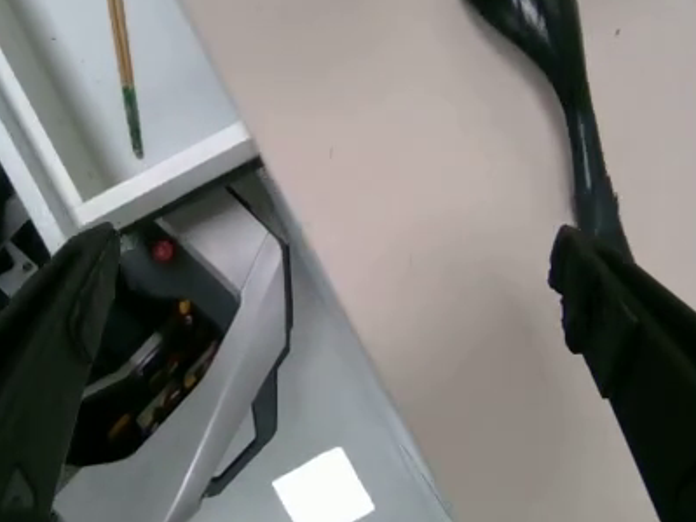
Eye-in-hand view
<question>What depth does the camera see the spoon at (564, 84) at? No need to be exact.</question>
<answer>around 21 cm</answer>
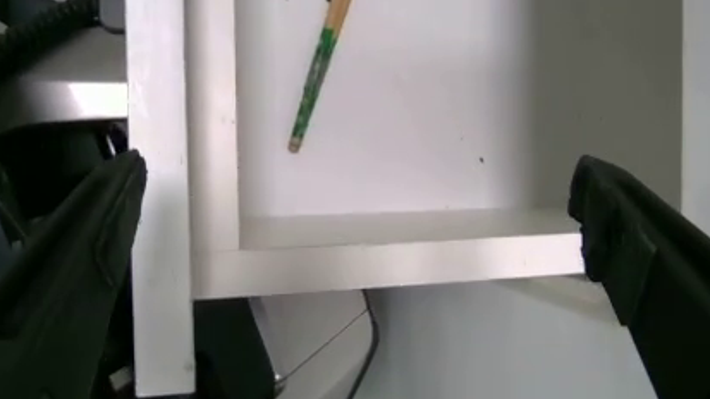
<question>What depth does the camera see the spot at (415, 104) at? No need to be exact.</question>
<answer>around 36 cm</answer>
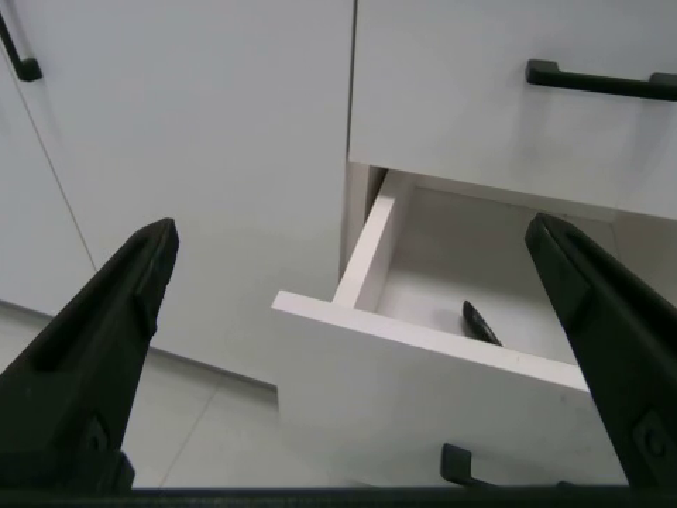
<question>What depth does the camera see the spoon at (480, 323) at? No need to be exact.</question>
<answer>around 50 cm</answer>
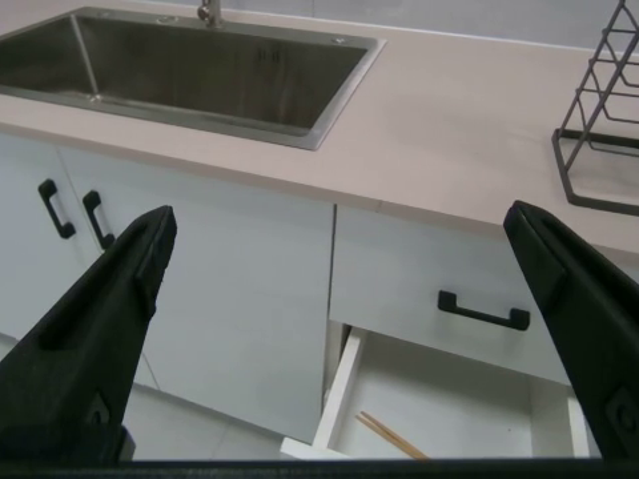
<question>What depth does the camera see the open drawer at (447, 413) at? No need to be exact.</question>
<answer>around 72 cm</answer>
